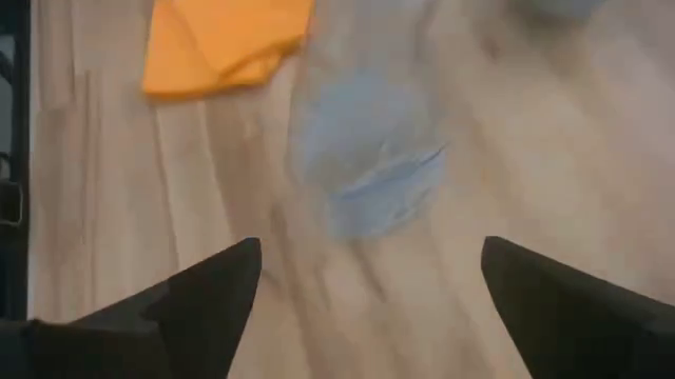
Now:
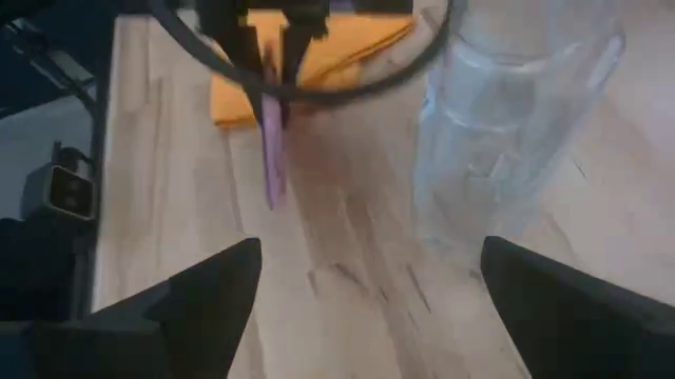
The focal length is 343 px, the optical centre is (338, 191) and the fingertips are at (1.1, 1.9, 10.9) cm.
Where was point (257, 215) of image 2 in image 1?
[187, 212]
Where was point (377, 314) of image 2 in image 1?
[288, 306]
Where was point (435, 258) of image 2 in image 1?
[337, 258]
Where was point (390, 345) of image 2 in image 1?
[299, 334]
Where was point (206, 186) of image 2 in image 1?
[138, 187]
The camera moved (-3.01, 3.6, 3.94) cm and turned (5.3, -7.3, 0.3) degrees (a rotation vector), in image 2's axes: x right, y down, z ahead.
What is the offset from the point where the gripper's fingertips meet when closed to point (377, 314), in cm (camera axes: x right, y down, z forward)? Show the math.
Same point in image 1: (288, 306)
Lens distortion: small
With the camera's turn undone = (288, 306) rotated by (-5.3, 7.3, -0.3) degrees = (332, 341)
Disparity in x = 332 - 377 = -45 px
Pixels from centre = 332 - 338 = -6 px
Depth = (focal length * move right - pixels from centre * move ahead) / disparity = (343 * (-3.01) - (-6) * 3.94) / (-45) = (-1032.43 - (-23.64)) / (-45) = -1008.79 / (-45) = 22.4 cm
Right of the camera = (x - centre x) * depth / focal length = (377 - 338) * 22.4 / 343 = 2.5 cm
Down from the camera = (y - centre y) * depth / focal length = (314 - 191) * 22.4 / 343 = 8.0 cm
Offset = (right, down, depth) - fingertips = (2.5, 8.0, 22.4) - (1.1, 1.9, 10.9) = (1.4, 6.1, 11.5) cm
Would closing now pinch that exact spot? no
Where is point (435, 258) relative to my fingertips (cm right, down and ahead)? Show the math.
Same point in image 1: (337, 258)
Lens distortion: small
With the camera's turn undone = (337, 258) rotated by (-5.3, 7.3, -0.3) degrees = (382, 292)
Disparity in x = 382 - 435 = -53 px
Pixels from centre = 382 - 338 = 44 px
Depth = (focal length * move right - pixels from centre * move ahead) / disparity = (343 * (-3.01) - 44 * 3.94) / (-53) = (-1032.43 - 173.36) / (-53) = -1205.79 / (-53) = 22.8 cm
Right of the camera = (x - centre x) * depth / focal length = (435 - 338) * 22.8 / 343 = 6.4 cm
Down from the camera = (y - centre y) * depth / focal length = (258 - 191) * 22.8 / 343 = 4.5 cm
Offset = (right, down, depth) - fingertips = (6.4, 4.5, 22.8) - (1.1, 1.9, 10.9) = (5.3, 2.6, 11.9) cm
Would closing now pinch that exact spot? no
